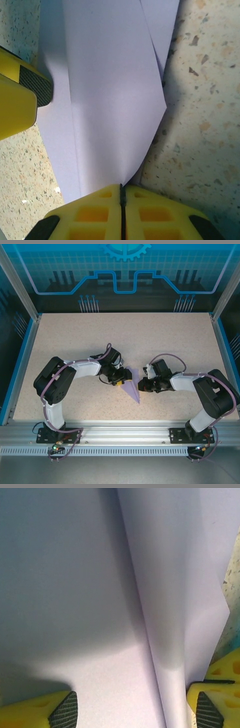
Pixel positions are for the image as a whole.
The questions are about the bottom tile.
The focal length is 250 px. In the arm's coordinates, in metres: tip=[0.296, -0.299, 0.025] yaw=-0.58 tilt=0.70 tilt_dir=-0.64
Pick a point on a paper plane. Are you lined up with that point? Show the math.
Paper plane: at (53, 584)
Going straight down, the gripper lands at: (112, 680)
Error right in the picture ≈ -0.018 m
Error up in the picture ≈ 0.047 m
Picture right, in the arm's axes = (cos(yaw), sin(yaw)) = (cos(-0.58), sin(-0.58)) = (0.836, -0.548)
Picture up, in the arm's axes = (-sin(yaw), cos(yaw)) = (0.548, 0.836)
Move = error right × picture right + error up × picture up = -0.018 × (0.836, -0.548) + 0.047 × (0.548, 0.836) = (0.011, 0.049) m
Target = tip + move = (0.296, -0.299) + (0.011, 0.049) = (0.307, -0.250) m
Length of the move = √(0.011² + 0.049²) = 0.050 m
Lined up (within 0.02 m)? 0.050 ≥ 0.02, so no
